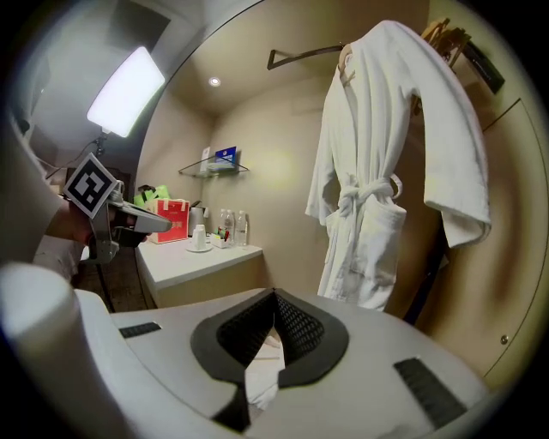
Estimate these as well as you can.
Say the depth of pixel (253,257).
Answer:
About 71.8 cm
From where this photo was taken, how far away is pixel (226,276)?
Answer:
About 54.8 cm
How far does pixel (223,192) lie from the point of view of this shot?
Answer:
About 94.9 cm
